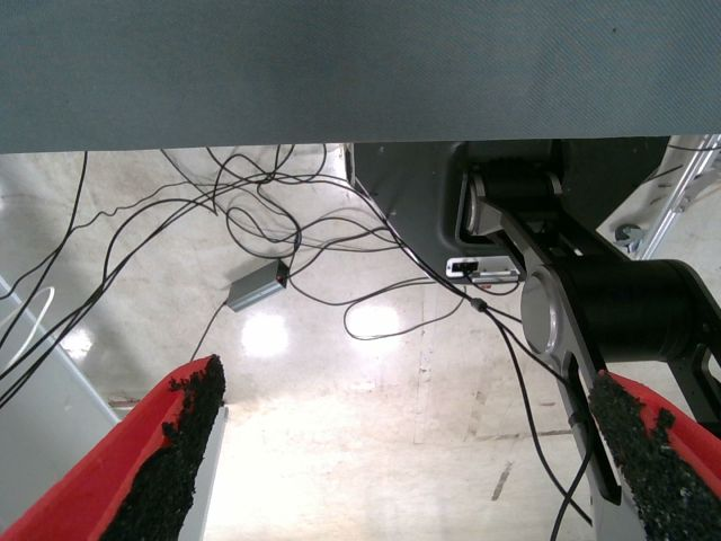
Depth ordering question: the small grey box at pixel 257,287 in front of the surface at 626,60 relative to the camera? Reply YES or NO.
NO
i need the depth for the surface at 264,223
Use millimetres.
1291
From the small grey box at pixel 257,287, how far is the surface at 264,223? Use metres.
0.205
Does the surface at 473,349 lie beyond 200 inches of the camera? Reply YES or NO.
NO
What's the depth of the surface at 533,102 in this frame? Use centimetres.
18.0
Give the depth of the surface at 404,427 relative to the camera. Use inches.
85.3
